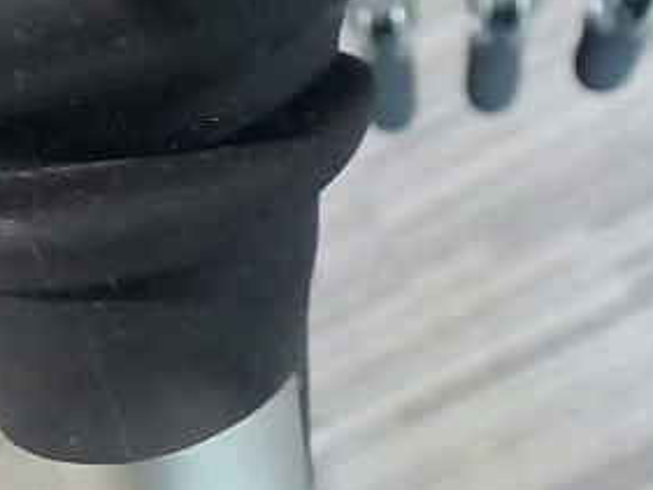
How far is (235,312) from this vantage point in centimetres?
8.1

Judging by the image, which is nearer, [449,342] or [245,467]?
[245,467]

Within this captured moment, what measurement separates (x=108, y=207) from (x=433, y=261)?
2.057 ft

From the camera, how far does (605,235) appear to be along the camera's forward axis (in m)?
0.621

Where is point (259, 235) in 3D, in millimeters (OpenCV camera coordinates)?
(-7, -1, 76)

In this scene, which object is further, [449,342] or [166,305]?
[449,342]

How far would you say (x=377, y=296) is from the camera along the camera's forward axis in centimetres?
69.3

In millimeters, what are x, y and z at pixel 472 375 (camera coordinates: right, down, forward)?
(128, 112, 619)

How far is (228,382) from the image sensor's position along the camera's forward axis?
8.6 centimetres

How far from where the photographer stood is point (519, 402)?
0.594m

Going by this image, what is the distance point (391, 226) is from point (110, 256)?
656 mm

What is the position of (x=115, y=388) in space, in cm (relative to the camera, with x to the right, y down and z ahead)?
(-2.3, 1.5, 8.3)

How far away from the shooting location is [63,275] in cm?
7.1

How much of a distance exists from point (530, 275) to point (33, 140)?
608 mm

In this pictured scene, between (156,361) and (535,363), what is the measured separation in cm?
56.4

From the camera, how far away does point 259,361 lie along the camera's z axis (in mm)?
87

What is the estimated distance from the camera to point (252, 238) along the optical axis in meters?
0.075

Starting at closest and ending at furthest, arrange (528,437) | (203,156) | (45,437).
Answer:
(203,156) < (45,437) < (528,437)

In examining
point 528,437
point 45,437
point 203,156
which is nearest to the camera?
point 203,156

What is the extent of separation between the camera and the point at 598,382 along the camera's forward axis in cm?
57.6

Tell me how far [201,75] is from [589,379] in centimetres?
58.0

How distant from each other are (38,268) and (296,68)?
0.031 m

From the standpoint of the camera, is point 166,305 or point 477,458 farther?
point 477,458
